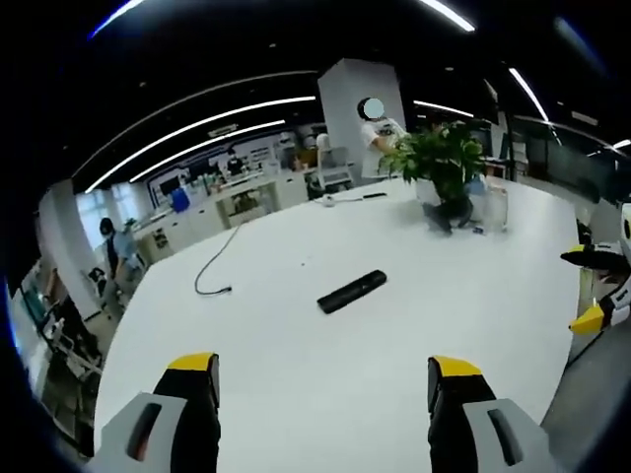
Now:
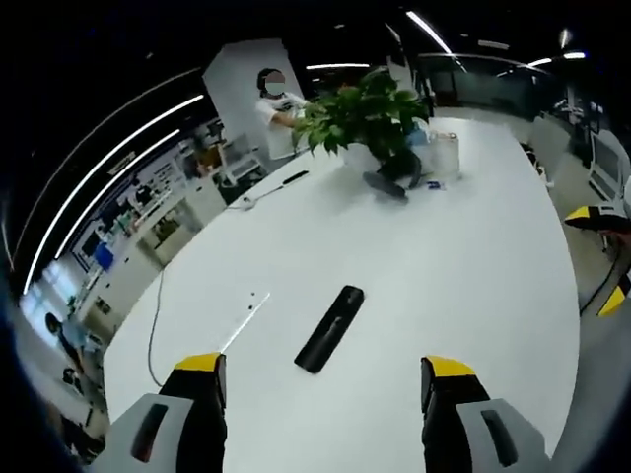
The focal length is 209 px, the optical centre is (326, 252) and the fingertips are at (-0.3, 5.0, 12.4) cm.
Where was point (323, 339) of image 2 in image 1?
[345, 295]
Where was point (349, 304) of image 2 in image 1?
[373, 281]
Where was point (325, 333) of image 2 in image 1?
[349, 292]
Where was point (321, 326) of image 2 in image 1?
[347, 287]
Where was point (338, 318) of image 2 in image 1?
[364, 286]
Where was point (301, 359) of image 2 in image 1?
[323, 301]
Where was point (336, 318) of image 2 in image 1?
[362, 286]
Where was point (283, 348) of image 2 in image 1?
[311, 291]
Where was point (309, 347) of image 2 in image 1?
[332, 296]
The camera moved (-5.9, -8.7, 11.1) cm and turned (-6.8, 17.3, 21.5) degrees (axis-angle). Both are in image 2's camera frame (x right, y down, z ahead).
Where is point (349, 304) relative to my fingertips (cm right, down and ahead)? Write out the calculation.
In image 1: (373, 281)
Lens distortion: small
With the camera's turn undone = (373, 281) rotated by (6.8, -17.3, -21.5) degrees = (313, 249)
Parallax in y = 249 - 304 = -55 px
Pixels from centre = 249 - 252 = -3 px
Depth = (focal length · move down - pixels from centre · move ahead) / parallax = (209 · (-8.7) - (-3) · 11.1) / (-55) = (-1818.3 - (-33.3)) / (-55) = -1785 / (-55) = 32.5 cm
Right of the camera ≈ 3.7 cm
Down from the camera ≈ 8.4 cm
Offset = (right, down, depth) - fingertips = (3.7, 8.4, 32.5) - (-0.3, 5.0, 12.4) = (4.0, 3.4, 20.1) cm
Between the fingers? no
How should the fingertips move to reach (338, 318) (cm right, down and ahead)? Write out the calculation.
In image 1: (364, 286)
Lens distortion: small
With the camera's turn undone = (364, 286) rotated by (6.8, -17.3, -21.5) degrees = (307, 257)
Parallax in y = 257 - 318 = -61 px
Pixels from centre = 257 - 252 = 5 px
Depth = (focal length · move down - pixels from centre · move ahead) / parallax = (209 · (-8.7) - 5 · 11.1) / (-61) = (-1818.3 - 55.5) / (-61) = -1873.8 / (-61) = 30.7 cm
Right of the camera ≈ 1.9 cm
Down from the camera ≈ 10.1 cm
Offset = (right, down, depth) - fingertips = (1.9, 10.1, 30.7) - (-0.3, 5.0, 12.4) = (2.2, 5.1, 18.3) cm
Between the fingers? no
